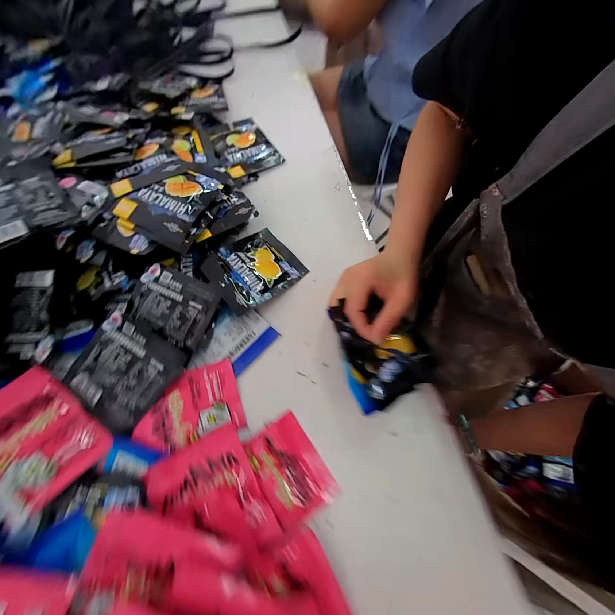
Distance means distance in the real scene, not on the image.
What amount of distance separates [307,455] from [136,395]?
0.588ft

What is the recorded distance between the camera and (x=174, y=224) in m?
0.284

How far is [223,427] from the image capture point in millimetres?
261

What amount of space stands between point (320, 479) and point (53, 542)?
0.228 metres

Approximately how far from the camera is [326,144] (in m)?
0.401

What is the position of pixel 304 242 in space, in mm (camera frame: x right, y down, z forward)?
(-4, -86, 345)

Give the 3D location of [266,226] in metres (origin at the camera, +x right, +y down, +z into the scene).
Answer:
(-0.055, -0.108, 0.348)

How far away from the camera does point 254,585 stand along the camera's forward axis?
0.675 feet

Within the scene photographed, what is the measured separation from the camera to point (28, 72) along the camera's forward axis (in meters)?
0.410

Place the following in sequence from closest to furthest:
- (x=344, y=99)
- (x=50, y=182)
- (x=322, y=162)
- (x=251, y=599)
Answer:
(x=251, y=599), (x=50, y=182), (x=322, y=162), (x=344, y=99)

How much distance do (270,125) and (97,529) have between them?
0.521 m

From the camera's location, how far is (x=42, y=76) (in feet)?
1.333

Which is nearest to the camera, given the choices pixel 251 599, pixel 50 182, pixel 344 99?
pixel 251 599

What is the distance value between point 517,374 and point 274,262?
0.491 metres

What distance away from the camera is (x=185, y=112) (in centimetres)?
39.1

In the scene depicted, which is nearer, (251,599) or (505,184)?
(251,599)

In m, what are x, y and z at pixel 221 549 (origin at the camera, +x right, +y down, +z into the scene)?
(-0.068, 0.192, 0.206)

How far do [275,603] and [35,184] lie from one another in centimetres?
45.1

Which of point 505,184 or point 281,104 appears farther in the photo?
point 281,104

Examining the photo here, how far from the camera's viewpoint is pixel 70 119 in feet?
1.131

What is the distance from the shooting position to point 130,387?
0.255 m

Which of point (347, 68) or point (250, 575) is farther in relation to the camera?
point (347, 68)

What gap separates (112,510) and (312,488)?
0.172 metres
